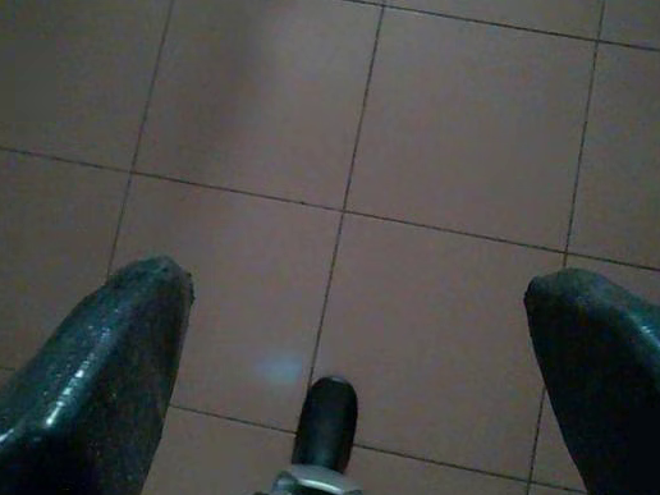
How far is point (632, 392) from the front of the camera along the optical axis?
7.0cm

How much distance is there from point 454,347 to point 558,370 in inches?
24.44

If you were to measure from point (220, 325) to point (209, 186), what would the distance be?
190 mm

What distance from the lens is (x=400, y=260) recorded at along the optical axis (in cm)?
70.0

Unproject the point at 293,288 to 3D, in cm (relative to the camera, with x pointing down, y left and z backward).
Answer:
(5.5, 4.9, -69.2)

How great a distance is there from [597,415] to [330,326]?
61.5 centimetres

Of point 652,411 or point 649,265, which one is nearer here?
point 652,411

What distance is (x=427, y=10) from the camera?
748 mm

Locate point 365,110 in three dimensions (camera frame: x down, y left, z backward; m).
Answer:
(-0.189, -0.048, -0.724)

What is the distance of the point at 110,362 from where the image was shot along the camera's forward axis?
0.212ft

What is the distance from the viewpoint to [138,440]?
2.75 inches

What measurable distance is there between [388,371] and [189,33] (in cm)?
54.5

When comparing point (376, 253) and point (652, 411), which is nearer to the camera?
point (652, 411)

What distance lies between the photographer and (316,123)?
2.366 feet

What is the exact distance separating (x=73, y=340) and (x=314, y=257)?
2.080 ft

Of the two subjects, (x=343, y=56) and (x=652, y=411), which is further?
(x=343, y=56)

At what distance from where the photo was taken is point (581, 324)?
0.269ft

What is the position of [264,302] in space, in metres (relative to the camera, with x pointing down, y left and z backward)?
(0.073, 0.088, -0.688)

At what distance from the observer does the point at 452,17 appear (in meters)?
0.747

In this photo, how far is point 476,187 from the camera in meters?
0.715

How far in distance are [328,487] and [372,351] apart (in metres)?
0.379
